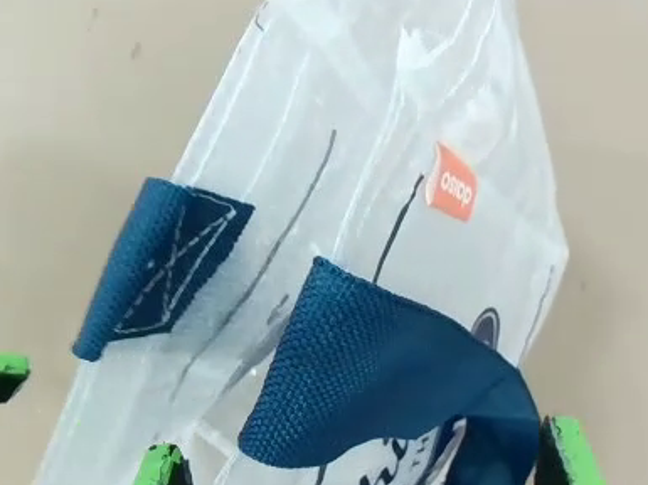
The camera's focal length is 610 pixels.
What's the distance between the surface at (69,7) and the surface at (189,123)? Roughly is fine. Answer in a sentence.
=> The vector from the surface at (69,7) to the surface at (189,123) has a length of 157 mm.
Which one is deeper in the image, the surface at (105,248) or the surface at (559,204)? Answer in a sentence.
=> Between the surface at (559,204) and the surface at (105,248), the one lying at greater depth is the surface at (105,248).
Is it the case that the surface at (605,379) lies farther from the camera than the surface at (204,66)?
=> no
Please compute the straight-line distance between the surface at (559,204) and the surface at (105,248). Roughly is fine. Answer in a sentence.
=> A string stretched from the surface at (559,204) to the surface at (105,248) would measure 319 mm.
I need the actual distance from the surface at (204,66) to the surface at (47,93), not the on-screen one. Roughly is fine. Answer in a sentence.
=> The estimated distance from the surface at (47,93) to the surface at (204,66) is 136 mm.
